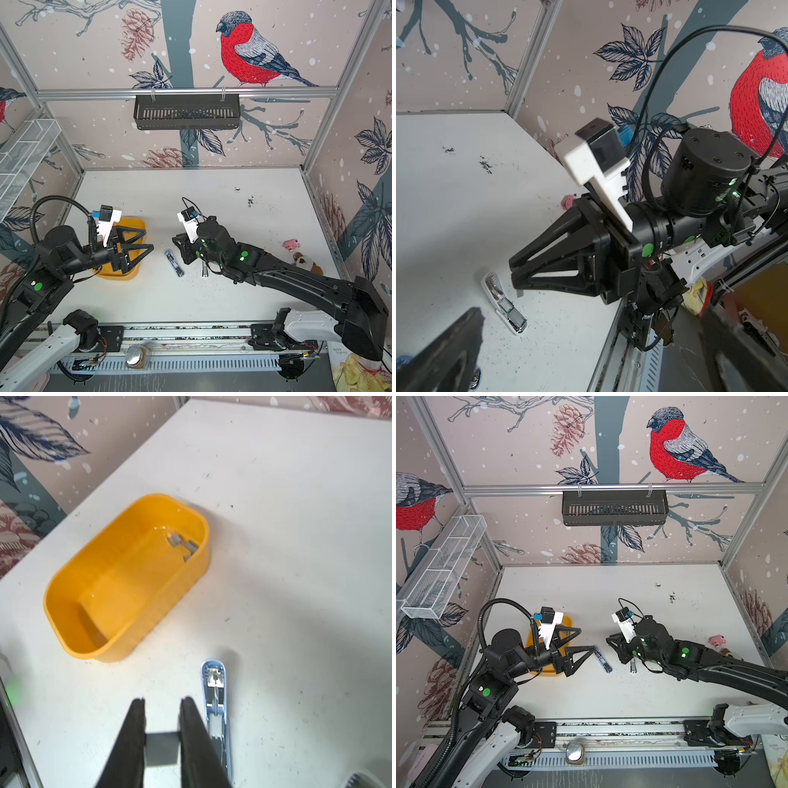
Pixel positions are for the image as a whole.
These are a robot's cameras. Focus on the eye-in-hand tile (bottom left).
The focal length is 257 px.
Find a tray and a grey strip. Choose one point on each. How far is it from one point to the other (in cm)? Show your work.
Tray: at (166, 607), depth ≈ 35.2 cm
Grey strip: at (162, 748), depth ≈ 7.9 cm
Offset across the image ≈ 0.6 cm
Depth offset = 35.2 - 7.9 = 27.3 cm
Straight-line distance = sqrt(offset across the image^2 + depth offset^2) = sqrt(0.6^2 + 27.3^2) = 27.3 cm
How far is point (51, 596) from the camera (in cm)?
38.1
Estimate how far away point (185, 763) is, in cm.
6.8
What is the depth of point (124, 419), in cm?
67.0
